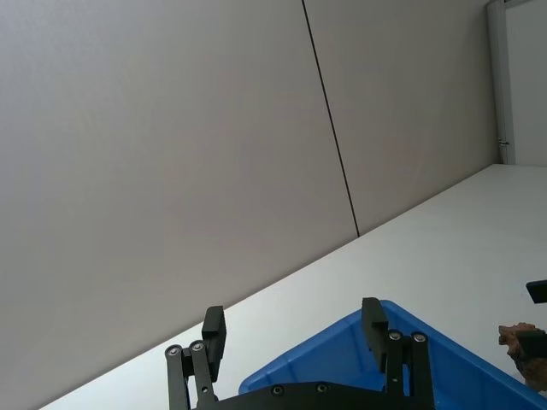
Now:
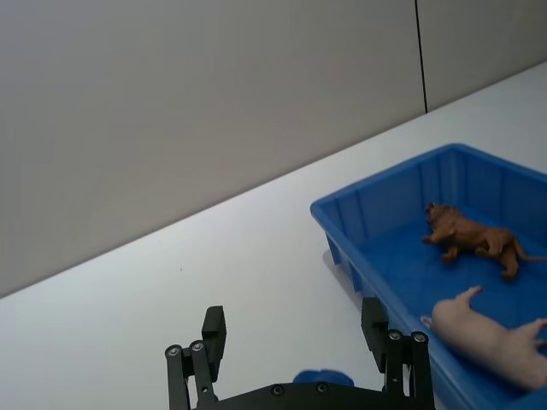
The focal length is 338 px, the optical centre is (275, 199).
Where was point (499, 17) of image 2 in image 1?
[408, 152]
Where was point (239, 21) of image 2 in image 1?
[170, 169]
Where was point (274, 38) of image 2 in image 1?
[206, 182]
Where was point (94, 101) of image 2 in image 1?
[3, 257]
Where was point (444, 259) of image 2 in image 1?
out of view
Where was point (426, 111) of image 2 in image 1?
[358, 234]
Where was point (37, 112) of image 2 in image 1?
out of view
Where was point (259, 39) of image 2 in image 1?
[191, 183]
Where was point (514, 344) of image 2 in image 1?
out of view
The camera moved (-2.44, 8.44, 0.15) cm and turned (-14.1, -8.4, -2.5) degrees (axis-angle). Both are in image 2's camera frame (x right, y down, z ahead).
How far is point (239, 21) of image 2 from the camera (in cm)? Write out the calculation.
In image 1: (170, 169)
Lens distortion: small
Without the rotation = (170, 169) rotated by (14.1, 8.4, 2.5) degrees = (222, 80)
Disparity in y = 80 − 21 = 59 px
Pixels from centre = 80 − 199 = -119 px
Depth = (focal length × move down − pixels from centre × move ahead) ÷ disparity = (338 × 8.44 − (-119) × 0.15) ÷ 59 = (2852.72 − (-17.85)) ÷ 59 = 2870.57 ÷ 59 = 48.7 cm
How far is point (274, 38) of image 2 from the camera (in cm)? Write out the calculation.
In image 1: (206, 182)
Lens distortion: small
Without the rotation = (206, 182) rotated by (14.1, 8.4, 2.5) degrees = (257, 95)
Disparity in y = 95 − 38 = 57 px
Pixels from centre = 95 − 199 = -104 px
Depth = (focal length × move down − pixels from centre × move ahead) ÷ disparity = (338 × 8.44 − (-104) × 0.15) ÷ 57 = (2852.72 − (-15.6)) ÷ 57 = 2868.32 ÷ 57 = 50.3 cm
